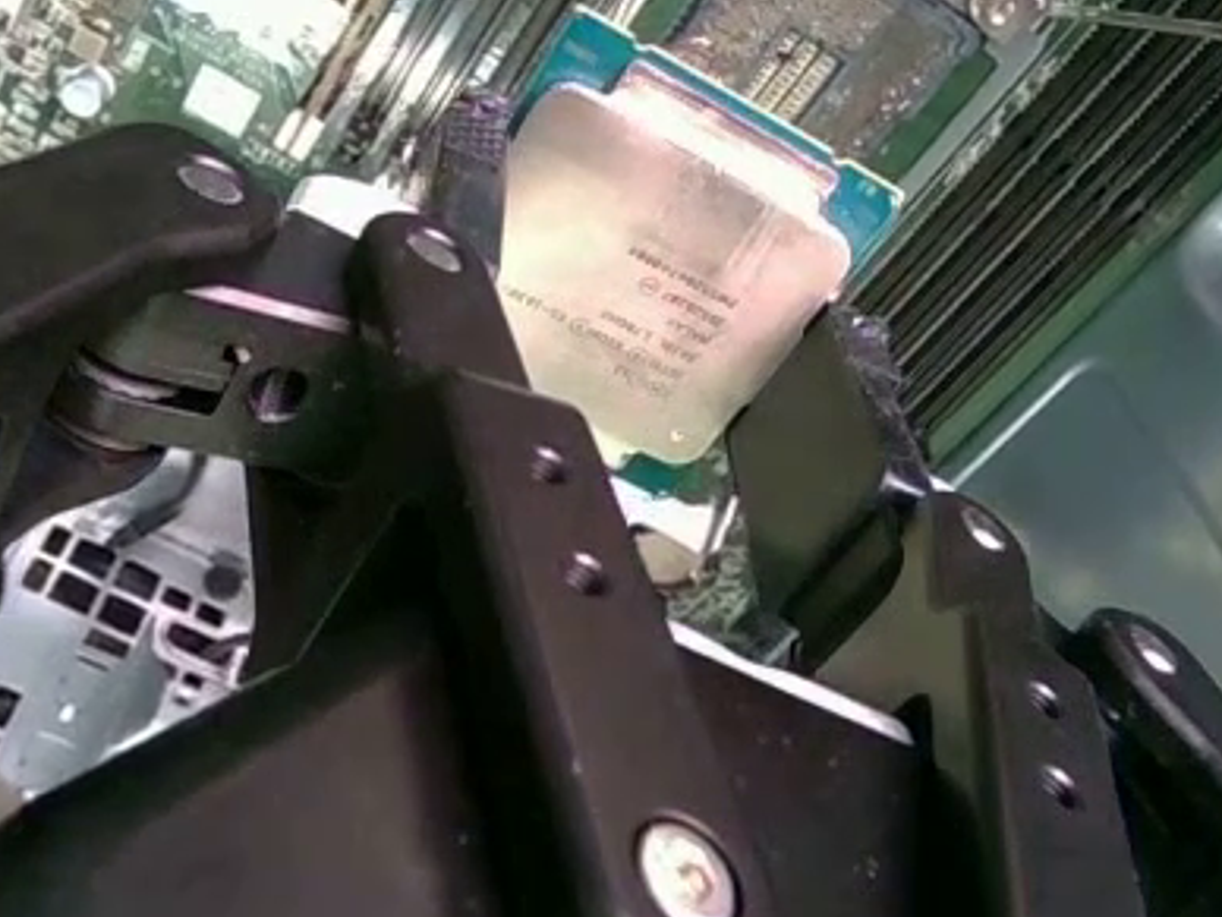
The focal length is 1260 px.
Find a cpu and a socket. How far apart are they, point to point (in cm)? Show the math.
Cpu: pixel (653, 237), depth ≈ 14.4 cm
Socket: pixel (851, 4), depth ≈ 24.2 cm
Difference in the image plane ≈ 7.2 cm
Depth difference = 24.2 − 14.4 = 9.8 cm
Straight-line distance = √(difference in the image plane² + depth difference²) = √(7.2² + 9.8²) = 12.2 cm
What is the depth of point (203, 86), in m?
0.260
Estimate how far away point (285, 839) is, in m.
0.061
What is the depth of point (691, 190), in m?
0.141
